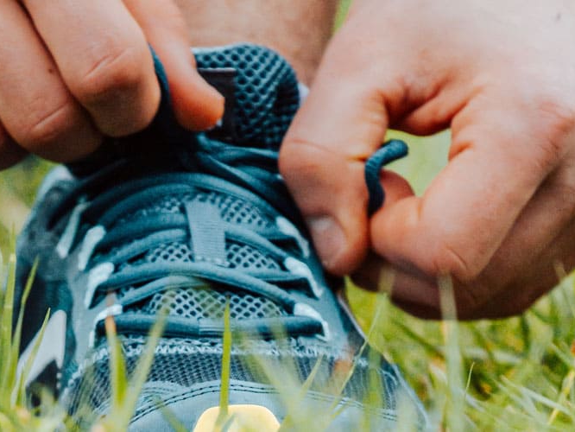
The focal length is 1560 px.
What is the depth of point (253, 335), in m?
0.377
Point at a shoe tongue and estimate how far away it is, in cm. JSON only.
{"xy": [239, 124], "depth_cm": 43.5}
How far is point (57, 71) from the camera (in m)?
0.375
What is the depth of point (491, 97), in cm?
38.2
